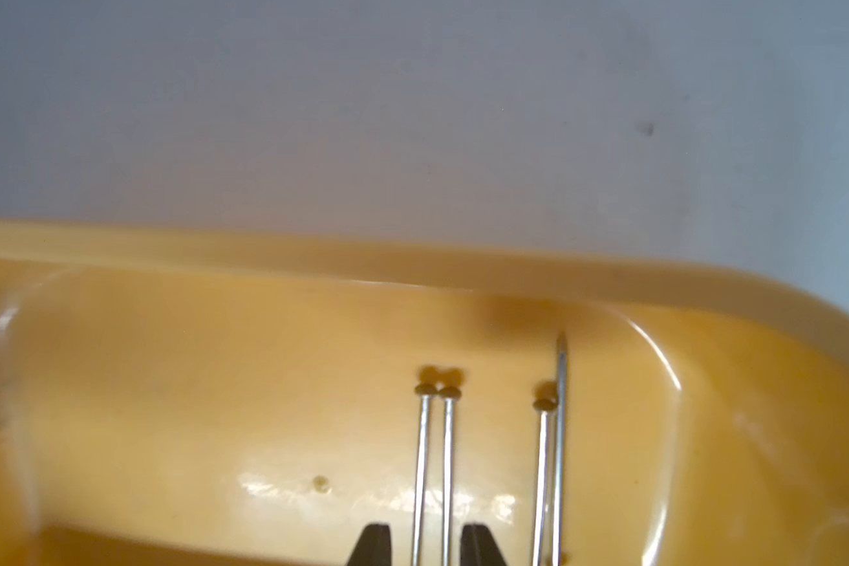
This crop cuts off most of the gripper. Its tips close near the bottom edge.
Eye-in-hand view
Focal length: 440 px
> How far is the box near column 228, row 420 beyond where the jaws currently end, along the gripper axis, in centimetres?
4.7
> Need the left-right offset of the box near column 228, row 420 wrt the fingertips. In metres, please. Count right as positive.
-0.064
